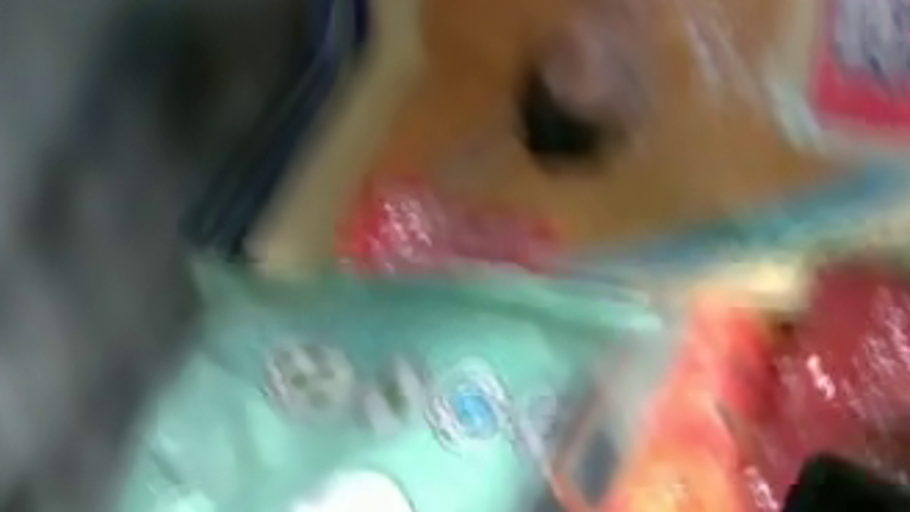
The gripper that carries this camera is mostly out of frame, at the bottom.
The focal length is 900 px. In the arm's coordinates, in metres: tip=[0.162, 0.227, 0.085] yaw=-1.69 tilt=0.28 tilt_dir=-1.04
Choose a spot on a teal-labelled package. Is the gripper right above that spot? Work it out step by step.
Teal-labelled package: at (338, 471)
Where the gripper would land: (269, 323)
Offset right in the picture ≈ 0.011 m
Offset up in the picture ≈ -0.027 m
Picture right, in the arm's axes = (cos(yaw), sin(yaw)) = (cos(-1.69), sin(-1.69)) = (-0.119, -0.993)
Picture up, in the arm's axes = (-sin(yaw), cos(yaw)) = (0.993, -0.119)
Move = offset right × picture right + offset up × picture up = 0.011 × (-0.119, -0.993) + (-0.027) × (0.993, -0.119) = (-0.028, -0.008) m
New position = tip + move = (0.162, 0.227) + (-0.028, -0.008) = (0.134, 0.219) m
Distance to move = √((-0.028)² + (-0.008)²) = 0.029 m
Lined up (within 0.02 m)? 0.029 ≥ 0.02, so no
